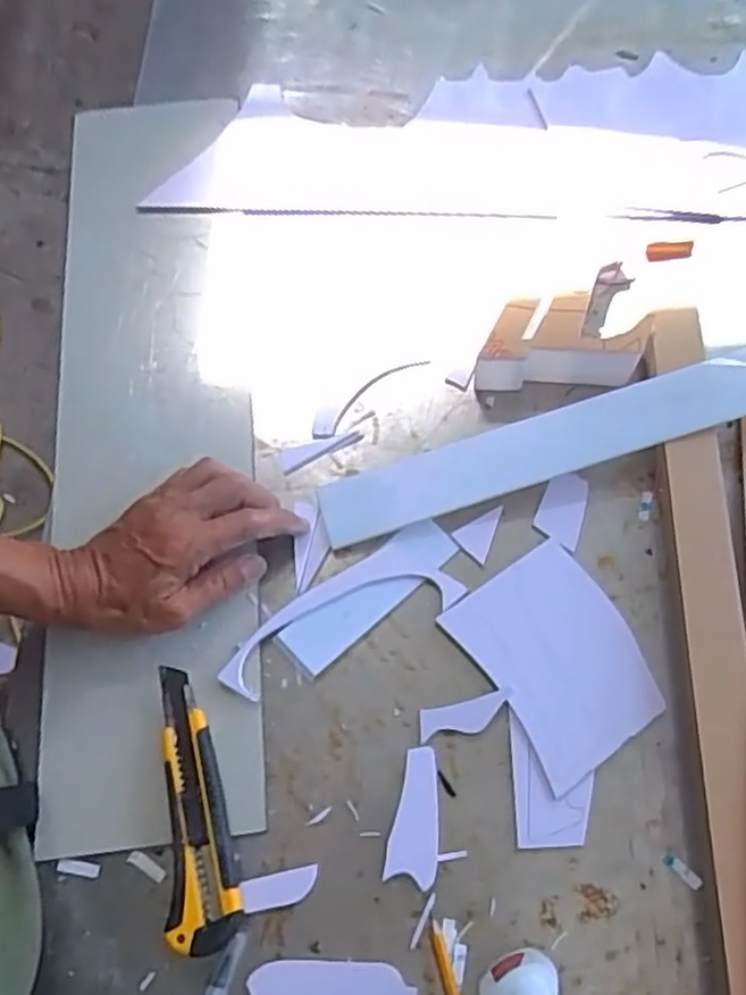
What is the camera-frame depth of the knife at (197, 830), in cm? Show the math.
Edges: (184, 671), (189, 957)
Physical size across the view ≈ 17.4 cm
Apparent size = √((189 − 184)² + (957 − 671)²) = 286 px
Focal length ≈ 780 px
Depth = focal length × physical size ÷ apparent size = 780 × 17.4 ÷ 286 = 47.5 cm
